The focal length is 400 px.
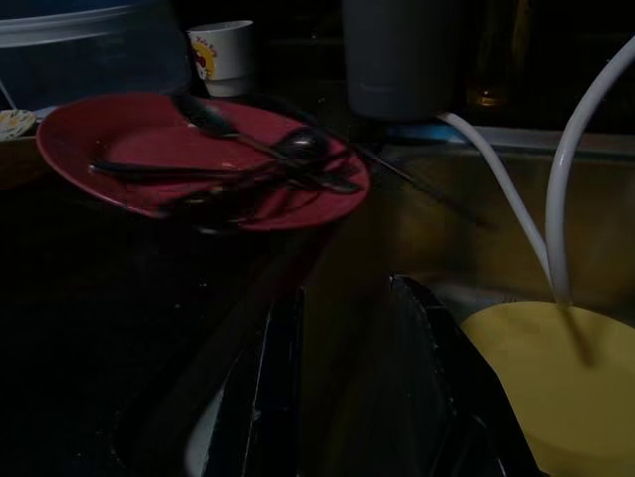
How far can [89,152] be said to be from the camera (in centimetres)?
25.0

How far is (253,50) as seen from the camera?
49.9cm

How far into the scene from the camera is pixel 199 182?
0.27m

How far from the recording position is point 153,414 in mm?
154

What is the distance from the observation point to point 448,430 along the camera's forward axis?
0.214ft

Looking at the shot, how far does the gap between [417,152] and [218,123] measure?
0.18 m

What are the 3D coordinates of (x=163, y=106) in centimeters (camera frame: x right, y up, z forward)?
(-12.3, 9.8, 31.8)

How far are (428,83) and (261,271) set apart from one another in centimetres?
25.6

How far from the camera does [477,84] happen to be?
39.0cm

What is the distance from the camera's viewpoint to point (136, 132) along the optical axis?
29.6cm

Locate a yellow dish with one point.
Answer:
(556, 383)

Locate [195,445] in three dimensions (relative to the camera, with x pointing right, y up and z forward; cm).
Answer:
(-4.8, -8.7, 15.6)

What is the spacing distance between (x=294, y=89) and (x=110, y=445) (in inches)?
18.02

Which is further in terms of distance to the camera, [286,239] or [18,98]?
[18,98]

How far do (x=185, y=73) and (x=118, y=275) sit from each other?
37.6cm

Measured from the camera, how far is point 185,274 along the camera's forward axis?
21.9 cm

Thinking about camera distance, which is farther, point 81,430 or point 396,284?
point 81,430

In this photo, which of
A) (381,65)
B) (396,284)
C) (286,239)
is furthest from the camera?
(381,65)
